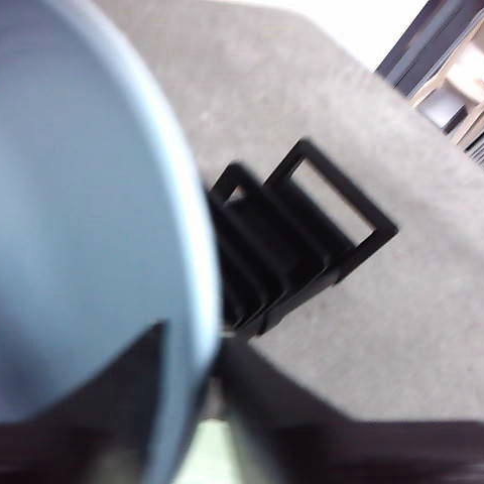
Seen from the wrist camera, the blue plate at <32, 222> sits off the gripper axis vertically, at 1.0 cm up.
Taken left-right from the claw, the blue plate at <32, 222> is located 6.9 cm to the left.
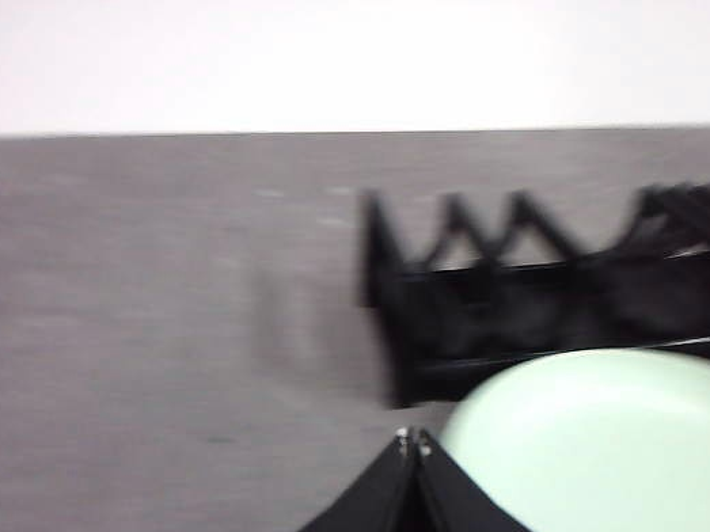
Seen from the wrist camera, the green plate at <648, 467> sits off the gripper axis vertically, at 10.0 cm down.
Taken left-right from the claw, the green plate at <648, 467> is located 11.6 cm to the right.
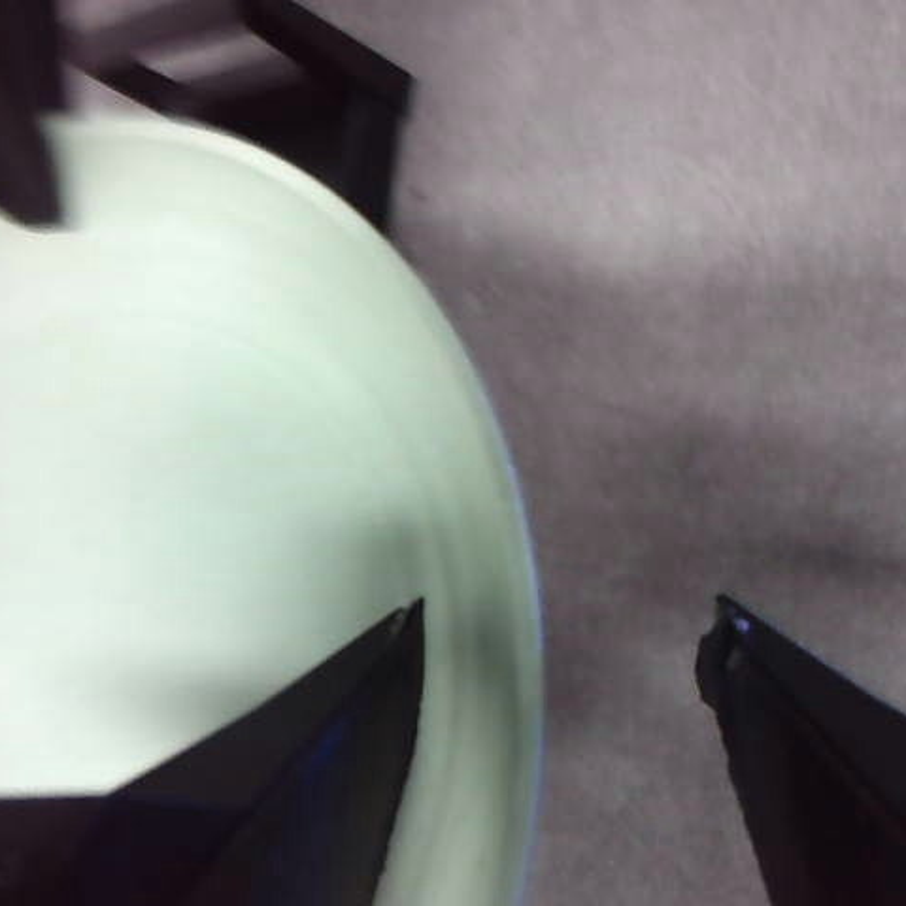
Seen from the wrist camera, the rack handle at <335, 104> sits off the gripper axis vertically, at 8.2 cm up.
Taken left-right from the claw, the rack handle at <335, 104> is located 9.0 cm to the left.
